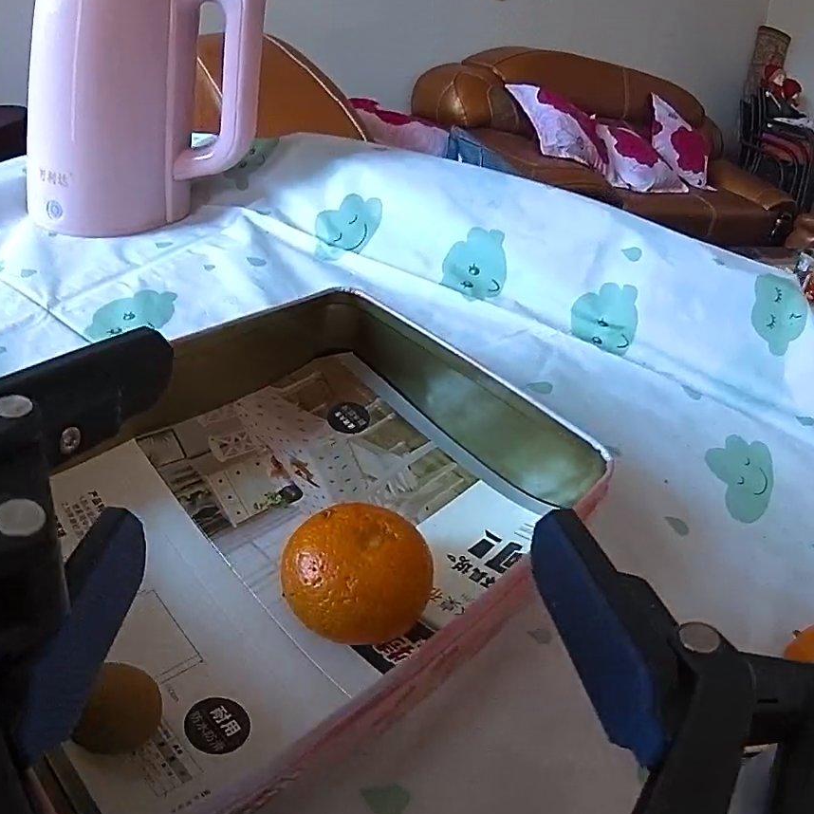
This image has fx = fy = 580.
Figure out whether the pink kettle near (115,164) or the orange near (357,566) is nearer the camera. orange
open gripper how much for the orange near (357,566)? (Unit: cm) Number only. 4.5
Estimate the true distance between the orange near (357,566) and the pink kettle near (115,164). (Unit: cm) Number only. 34.0
